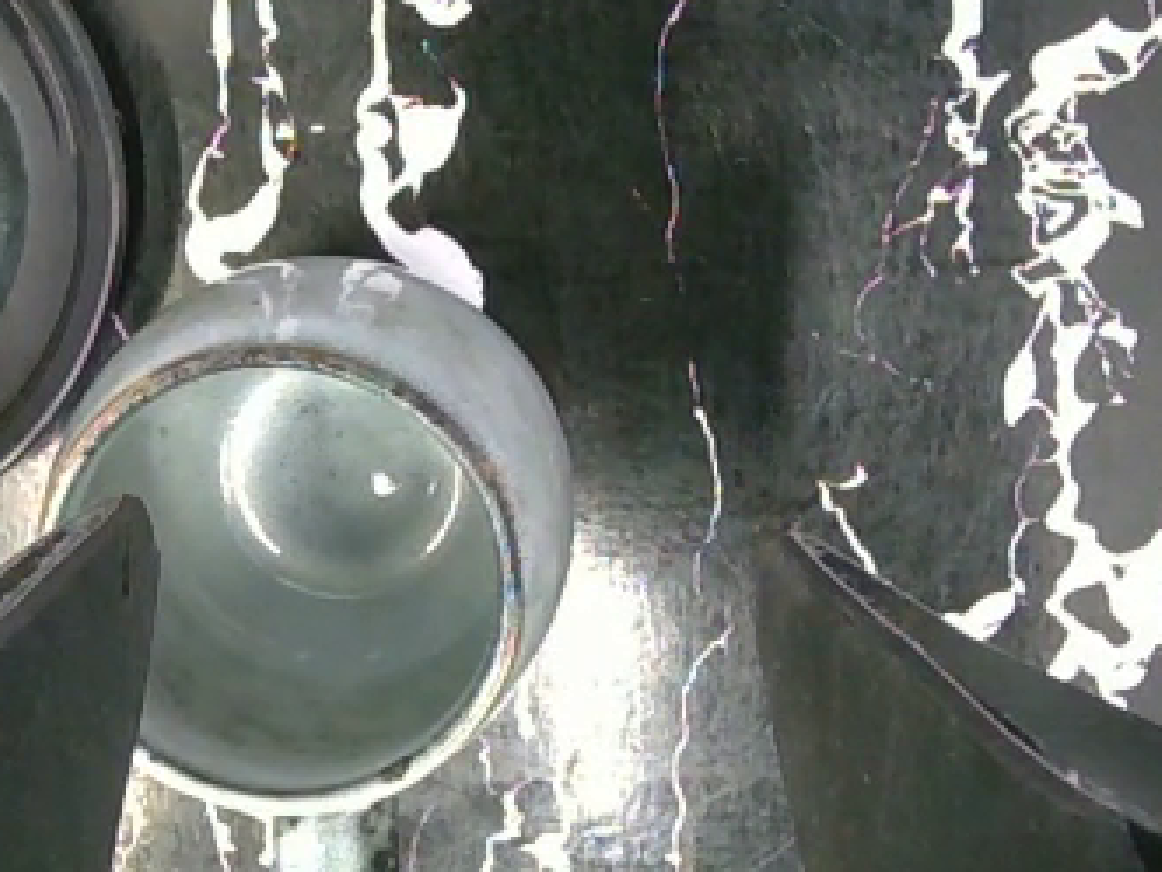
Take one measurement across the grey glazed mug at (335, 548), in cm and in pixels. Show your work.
Real size ≈ 9.0 cm
Opposite edges: (235, 277), (420, 776)
Size in pixels = √((420 - 235)² + (776 - 277)²) = 532 px
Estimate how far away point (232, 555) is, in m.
0.300
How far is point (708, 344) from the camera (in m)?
0.296
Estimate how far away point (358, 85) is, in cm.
29.1
